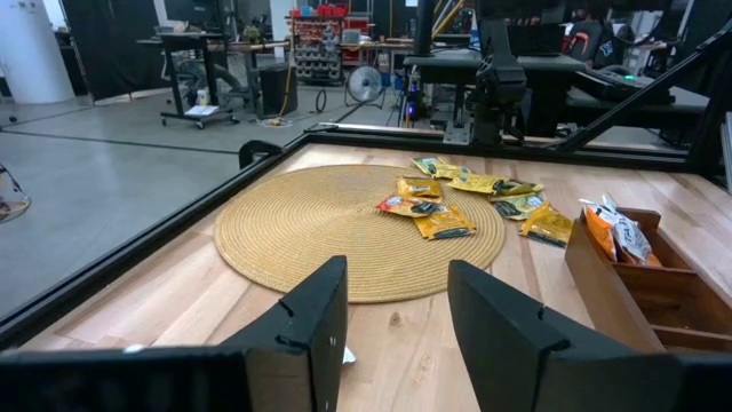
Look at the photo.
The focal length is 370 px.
* **Vertical direction from the gripper's centerline to the brown tray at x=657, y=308 in wrist view:** Down
* **camera-to-brown tray distance:** 31.0 centimetres
* **the brown tray left/right from fingers:** 23.3 centimetres right
